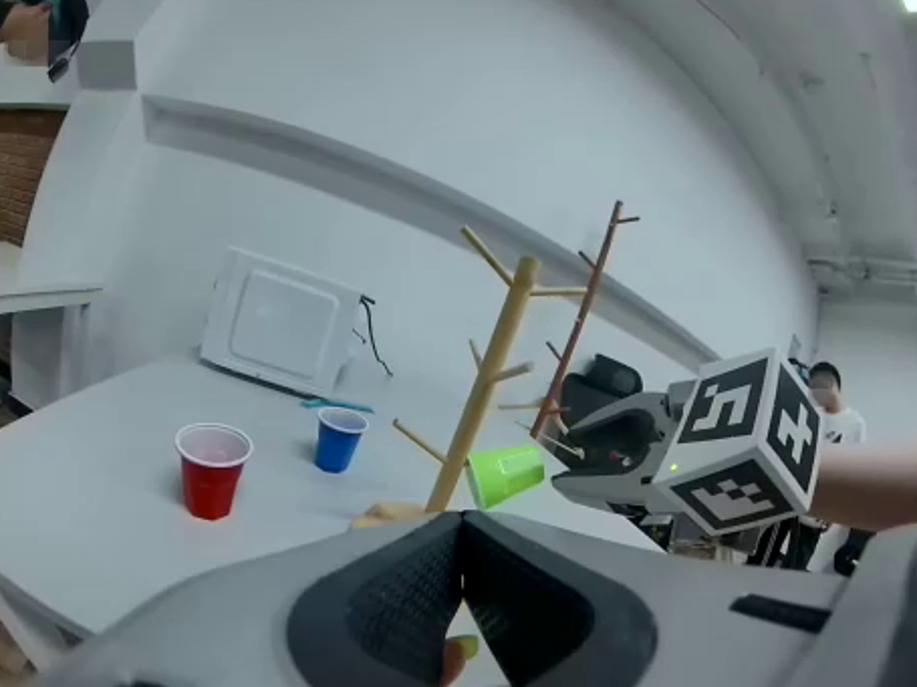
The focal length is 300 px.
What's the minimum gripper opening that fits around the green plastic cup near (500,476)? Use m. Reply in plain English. To fit around the green plastic cup near (500,476), the fingers should spread 0.051 meters.
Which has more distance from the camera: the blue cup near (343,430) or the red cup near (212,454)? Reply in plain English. In terms of distance to the camera, between the red cup near (212,454) and the blue cup near (343,430) the larger belongs to the blue cup.
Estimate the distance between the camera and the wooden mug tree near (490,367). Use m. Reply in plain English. Looking through the camera, the wooden mug tree near (490,367) is about 0.288 meters away.
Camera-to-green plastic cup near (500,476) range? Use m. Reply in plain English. Measured from the camera, the green plastic cup near (500,476) is 0.298 meters away.
